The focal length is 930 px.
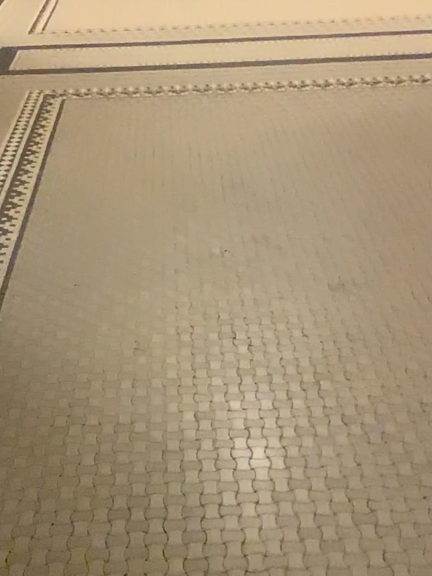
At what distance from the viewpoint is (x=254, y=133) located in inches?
164

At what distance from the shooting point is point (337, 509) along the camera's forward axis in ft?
6.32

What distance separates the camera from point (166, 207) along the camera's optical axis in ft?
11.2

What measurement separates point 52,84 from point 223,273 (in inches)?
96.8

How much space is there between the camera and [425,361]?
8.06 ft

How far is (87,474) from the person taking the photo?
2.04 meters

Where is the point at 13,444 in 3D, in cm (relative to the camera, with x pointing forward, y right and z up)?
(214, -48, -37)

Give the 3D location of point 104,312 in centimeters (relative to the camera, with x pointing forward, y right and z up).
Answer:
(271, -33, -7)

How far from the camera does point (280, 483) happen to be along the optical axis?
2006 mm

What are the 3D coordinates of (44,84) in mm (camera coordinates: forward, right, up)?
(4982, -918, 1081)

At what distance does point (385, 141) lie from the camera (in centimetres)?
403

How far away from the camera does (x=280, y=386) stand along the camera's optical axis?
2.35m

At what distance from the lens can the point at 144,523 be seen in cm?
190
